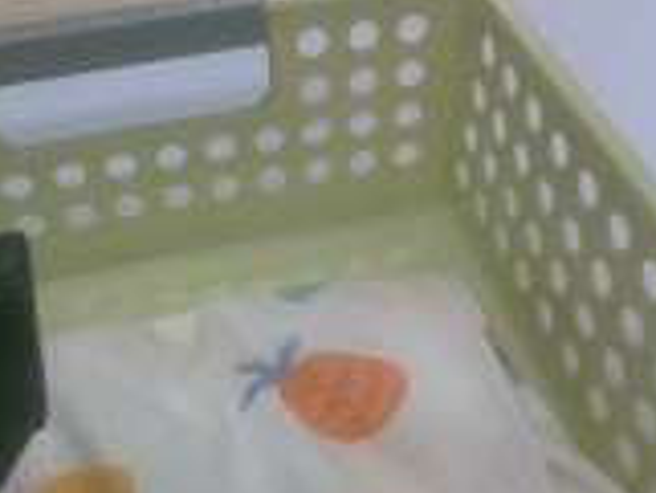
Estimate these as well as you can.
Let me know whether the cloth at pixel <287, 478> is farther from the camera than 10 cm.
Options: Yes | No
Yes
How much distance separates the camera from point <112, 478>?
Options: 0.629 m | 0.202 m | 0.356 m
0.202 m
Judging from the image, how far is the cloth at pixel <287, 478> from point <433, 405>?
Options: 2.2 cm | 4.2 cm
4.2 cm
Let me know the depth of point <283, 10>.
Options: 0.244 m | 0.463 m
0.244 m
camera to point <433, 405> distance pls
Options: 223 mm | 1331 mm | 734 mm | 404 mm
223 mm
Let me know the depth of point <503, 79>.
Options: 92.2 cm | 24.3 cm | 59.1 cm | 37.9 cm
24.3 cm
